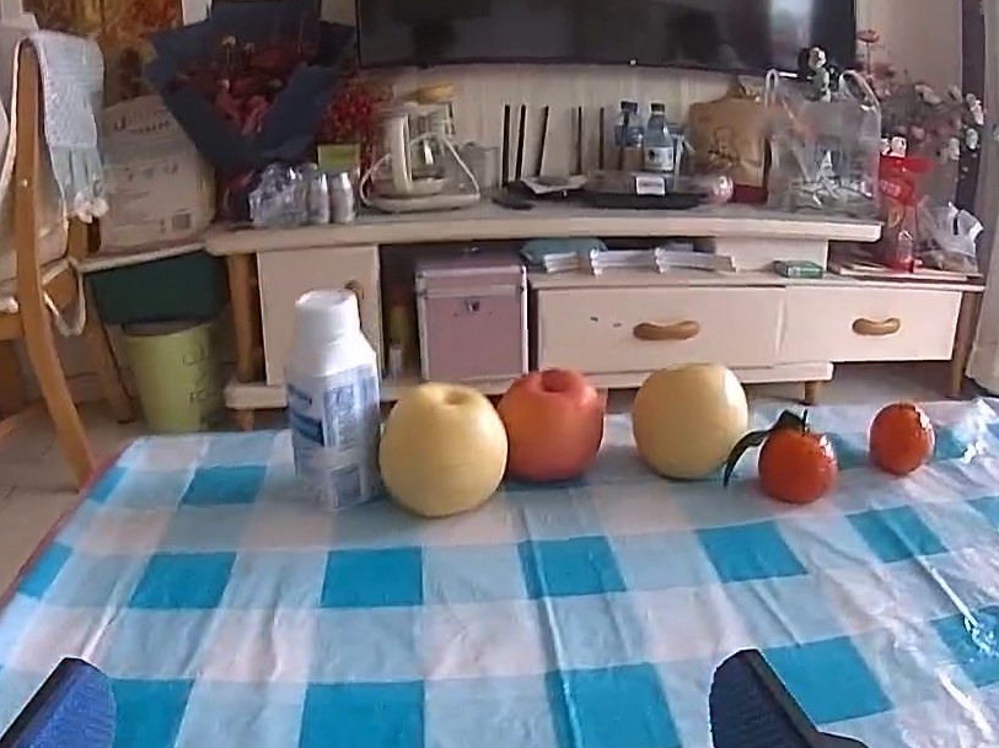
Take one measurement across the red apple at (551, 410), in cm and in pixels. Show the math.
Physical size ≈ 7.6 cm
Endpoints: (545, 369), (563, 481)
Size in the image = √((563 − 545)² + (481 − 369)²) = 113 px
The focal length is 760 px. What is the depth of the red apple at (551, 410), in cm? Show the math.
Depth = focal length × physical size ÷ size in the image = 760 × 7.6 ÷ 113 = 51.1 cm
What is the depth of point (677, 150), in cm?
156.7
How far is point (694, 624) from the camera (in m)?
0.37
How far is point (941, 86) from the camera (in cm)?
151.3
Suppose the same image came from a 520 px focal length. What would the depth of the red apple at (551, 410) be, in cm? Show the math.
Depth = focal length × physical size ÷ size in the image = 520 × 7.6 ÷ 113 = 35.0 cm
